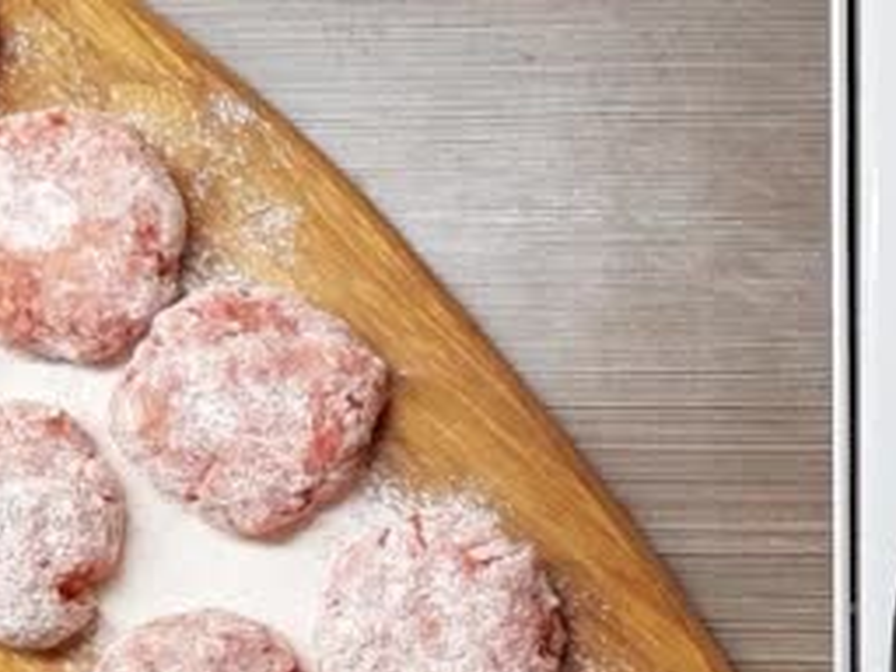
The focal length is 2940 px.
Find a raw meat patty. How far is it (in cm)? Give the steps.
Location: (250, 407)
Opposite edges: (113, 400), (379, 414)
Span in the image = √((379 − 113)² + (414 − 400)²) = 266 px
Actual span ≈ 7.5 cm
Depth = focal length × actual span / span in the image = 2940 × 7.5 / 266 = 82.9 cm
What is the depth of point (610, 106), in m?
0.849
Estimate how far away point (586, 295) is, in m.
0.848
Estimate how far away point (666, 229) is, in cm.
84.6
